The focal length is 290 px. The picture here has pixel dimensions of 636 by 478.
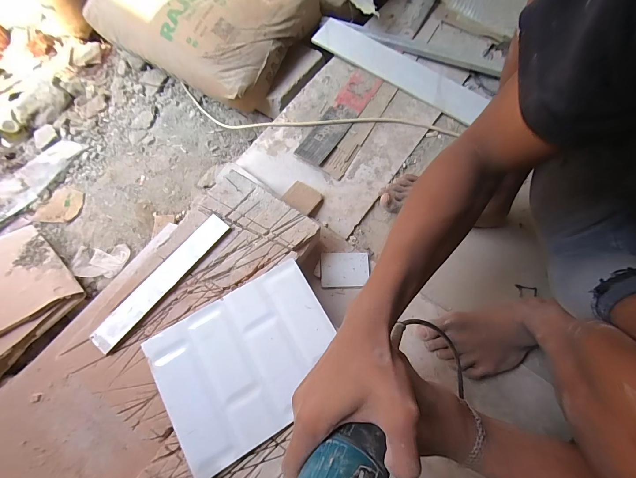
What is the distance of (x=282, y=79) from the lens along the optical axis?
73.8 cm

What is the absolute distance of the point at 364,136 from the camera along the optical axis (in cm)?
64.1

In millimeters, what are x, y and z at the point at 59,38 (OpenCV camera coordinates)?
(-931, -721, 1058)

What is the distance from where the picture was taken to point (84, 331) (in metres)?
0.428

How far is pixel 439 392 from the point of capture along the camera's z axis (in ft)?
0.907

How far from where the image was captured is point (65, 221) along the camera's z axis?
2.397ft

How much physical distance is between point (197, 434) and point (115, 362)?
0.513ft

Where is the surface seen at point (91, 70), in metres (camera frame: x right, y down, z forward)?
(-0.737, -0.545, 0.953)

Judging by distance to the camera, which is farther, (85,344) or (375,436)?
(85,344)

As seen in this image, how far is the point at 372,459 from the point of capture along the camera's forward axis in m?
0.218

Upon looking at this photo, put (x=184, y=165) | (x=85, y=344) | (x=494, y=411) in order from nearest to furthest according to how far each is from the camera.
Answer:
(x=85, y=344), (x=494, y=411), (x=184, y=165)

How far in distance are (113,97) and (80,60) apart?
0.713ft

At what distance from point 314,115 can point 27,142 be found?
891mm

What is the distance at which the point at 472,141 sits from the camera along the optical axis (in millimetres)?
307

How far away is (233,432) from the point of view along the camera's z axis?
387 mm

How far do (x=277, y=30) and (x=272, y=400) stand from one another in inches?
29.59

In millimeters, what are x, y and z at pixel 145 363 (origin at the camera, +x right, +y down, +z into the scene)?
(-245, 177, 417)

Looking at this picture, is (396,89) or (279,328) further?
(396,89)

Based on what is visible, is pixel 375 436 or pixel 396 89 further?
pixel 396 89

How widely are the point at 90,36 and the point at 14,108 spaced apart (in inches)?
13.48

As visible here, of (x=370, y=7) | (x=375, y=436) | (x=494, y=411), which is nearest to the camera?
(x=375, y=436)

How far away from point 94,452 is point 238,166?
52.2 cm

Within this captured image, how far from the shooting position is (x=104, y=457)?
44.2 centimetres
